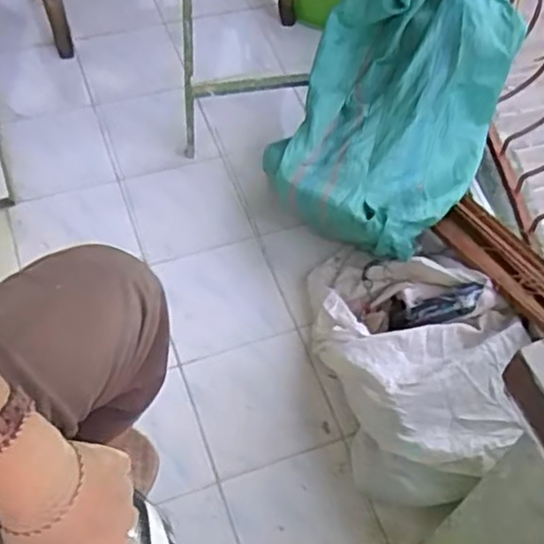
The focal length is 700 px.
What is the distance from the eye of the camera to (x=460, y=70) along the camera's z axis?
1703mm

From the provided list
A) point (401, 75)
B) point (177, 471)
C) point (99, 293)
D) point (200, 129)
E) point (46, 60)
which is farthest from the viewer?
point (46, 60)

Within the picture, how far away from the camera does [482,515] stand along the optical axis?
1.02 metres

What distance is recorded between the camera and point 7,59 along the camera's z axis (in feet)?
7.13

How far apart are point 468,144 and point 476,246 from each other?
306 millimetres

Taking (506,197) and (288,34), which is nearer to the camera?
(506,197)

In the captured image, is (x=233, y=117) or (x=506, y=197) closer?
(x=506, y=197)

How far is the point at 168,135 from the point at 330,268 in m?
0.62

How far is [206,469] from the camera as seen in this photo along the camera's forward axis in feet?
4.85

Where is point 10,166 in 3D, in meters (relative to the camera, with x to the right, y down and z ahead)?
(-0.706, -0.284, 1.940)

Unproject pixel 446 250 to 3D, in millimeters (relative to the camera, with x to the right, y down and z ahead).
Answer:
(410, -51, 1625)

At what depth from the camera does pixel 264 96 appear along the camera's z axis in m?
1.94

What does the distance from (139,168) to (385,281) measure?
777 millimetres

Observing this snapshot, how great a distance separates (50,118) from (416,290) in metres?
1.16

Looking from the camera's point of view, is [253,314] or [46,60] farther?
[46,60]

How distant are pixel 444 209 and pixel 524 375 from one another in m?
1.07

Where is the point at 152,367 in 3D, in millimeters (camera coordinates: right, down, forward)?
(-102, 82, 599)

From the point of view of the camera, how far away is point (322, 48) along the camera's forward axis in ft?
5.73

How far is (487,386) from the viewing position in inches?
54.60

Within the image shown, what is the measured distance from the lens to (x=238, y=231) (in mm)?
1816

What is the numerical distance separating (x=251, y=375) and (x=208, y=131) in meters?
0.72

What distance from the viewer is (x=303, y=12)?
2137 millimetres

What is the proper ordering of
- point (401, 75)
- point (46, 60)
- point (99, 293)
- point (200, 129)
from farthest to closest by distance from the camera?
point (46, 60)
point (200, 129)
point (401, 75)
point (99, 293)
